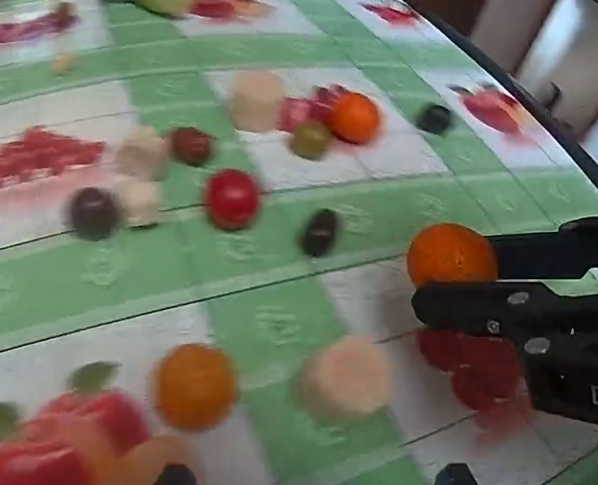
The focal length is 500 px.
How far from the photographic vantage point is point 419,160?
33.7 centimetres

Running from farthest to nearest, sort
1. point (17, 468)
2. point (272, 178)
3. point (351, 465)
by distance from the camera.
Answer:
point (272, 178) > point (351, 465) > point (17, 468)

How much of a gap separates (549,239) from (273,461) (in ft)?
0.452

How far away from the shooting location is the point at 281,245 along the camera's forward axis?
257 mm

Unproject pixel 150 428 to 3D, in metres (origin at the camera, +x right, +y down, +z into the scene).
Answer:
(-0.059, 0.071, 0.178)

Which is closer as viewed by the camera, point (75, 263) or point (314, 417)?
point (314, 417)

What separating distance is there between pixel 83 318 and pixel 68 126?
147 millimetres

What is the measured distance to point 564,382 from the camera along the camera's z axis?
104mm

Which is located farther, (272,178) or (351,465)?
(272,178)

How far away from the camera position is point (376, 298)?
246 millimetres

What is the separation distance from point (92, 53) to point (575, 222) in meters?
0.358

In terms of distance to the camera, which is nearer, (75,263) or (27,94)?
(75,263)

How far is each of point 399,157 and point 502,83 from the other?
0.222 metres

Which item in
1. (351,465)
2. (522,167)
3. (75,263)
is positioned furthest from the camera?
(522,167)

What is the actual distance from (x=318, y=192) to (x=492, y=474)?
0.179m

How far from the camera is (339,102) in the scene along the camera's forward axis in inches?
12.58

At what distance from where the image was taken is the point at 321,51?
421 mm

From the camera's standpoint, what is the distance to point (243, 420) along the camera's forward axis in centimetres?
18.9

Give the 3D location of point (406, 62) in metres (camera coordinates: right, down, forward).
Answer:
(0.098, -0.173, 0.444)

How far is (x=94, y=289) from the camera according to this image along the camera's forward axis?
216mm

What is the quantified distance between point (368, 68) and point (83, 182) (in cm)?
26.4

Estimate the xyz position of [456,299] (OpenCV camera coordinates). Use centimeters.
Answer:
(5.3, 1.8, 16.2)

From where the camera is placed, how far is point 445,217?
0.988 ft
